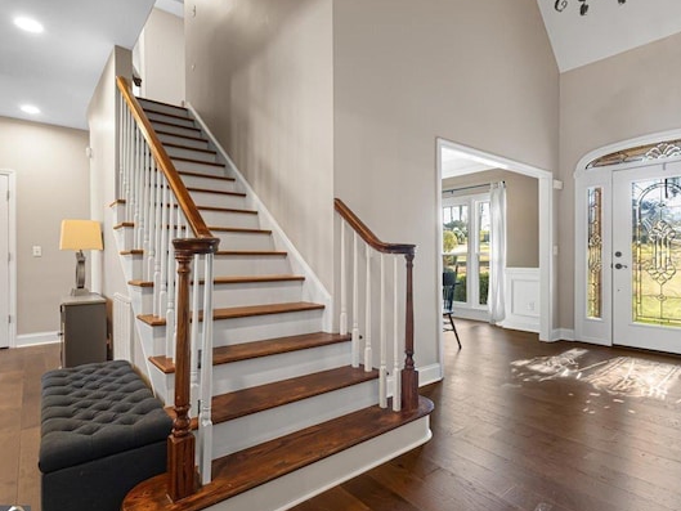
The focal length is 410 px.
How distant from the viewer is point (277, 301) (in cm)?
302

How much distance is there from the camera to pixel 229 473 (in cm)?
178

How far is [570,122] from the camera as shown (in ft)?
16.5

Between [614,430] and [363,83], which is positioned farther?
[363,83]

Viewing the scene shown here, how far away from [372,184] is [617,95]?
3605 millimetres

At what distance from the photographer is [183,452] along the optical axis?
5.33ft

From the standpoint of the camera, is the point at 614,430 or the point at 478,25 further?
the point at 478,25

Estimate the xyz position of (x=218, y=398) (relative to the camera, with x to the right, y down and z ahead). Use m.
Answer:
(-0.63, 0.74, 2.13)

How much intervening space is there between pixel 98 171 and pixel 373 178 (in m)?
3.08

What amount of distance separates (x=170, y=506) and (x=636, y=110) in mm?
5553

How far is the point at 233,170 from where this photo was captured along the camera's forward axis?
4226mm

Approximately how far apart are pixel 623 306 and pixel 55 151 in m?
7.26

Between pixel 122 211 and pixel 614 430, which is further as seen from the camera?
pixel 122 211

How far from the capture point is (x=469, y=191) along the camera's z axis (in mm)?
6811

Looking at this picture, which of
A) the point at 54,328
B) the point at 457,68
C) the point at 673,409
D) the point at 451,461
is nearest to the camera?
the point at 451,461

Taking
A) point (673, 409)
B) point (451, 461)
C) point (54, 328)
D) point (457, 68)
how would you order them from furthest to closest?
point (54, 328)
point (457, 68)
point (673, 409)
point (451, 461)

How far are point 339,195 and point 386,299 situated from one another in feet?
2.92

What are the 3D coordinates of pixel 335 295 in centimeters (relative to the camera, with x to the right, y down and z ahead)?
(-3, 28, 289)

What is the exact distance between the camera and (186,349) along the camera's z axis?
5.29ft

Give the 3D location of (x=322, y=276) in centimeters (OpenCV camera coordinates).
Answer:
(-13, 15, 298)

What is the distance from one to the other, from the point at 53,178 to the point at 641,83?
23.5 feet

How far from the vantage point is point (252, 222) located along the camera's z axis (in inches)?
146

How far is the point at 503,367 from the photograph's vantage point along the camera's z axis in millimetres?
3873
